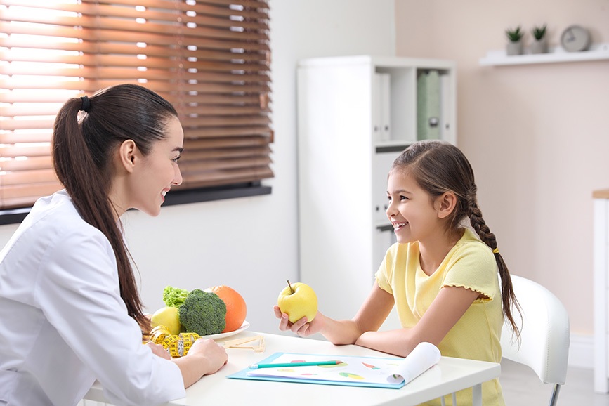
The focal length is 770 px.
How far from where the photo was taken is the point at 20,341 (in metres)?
1.28

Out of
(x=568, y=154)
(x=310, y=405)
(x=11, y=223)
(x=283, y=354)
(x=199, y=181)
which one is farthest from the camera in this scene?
(x=568, y=154)

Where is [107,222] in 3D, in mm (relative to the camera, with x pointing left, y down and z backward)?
(346, 34, -1353)

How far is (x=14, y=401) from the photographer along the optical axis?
1280 millimetres

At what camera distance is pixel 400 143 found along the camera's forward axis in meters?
3.44

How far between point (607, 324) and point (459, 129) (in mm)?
1296

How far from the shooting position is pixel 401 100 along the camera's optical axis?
141 inches

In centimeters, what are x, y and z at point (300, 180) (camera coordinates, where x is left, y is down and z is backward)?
(2, -10, -354)

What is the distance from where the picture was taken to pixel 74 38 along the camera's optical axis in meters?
2.67

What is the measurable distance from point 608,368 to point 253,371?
2294 millimetres

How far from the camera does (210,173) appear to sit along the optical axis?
3.13m

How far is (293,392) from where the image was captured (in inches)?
49.7

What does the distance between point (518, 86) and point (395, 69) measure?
0.68 meters

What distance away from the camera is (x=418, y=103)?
3.70 m

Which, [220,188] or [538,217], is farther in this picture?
[538,217]

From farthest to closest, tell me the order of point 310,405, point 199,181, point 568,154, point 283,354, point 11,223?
point 568,154
point 199,181
point 11,223
point 283,354
point 310,405

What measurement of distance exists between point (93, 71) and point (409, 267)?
1475 millimetres

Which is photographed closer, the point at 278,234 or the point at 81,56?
the point at 81,56

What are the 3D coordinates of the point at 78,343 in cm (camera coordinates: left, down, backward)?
(35, 22, -121)

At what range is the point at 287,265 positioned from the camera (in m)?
3.54

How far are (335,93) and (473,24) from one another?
3.21 ft

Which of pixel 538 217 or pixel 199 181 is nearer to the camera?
pixel 199 181

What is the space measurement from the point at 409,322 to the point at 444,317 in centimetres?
20
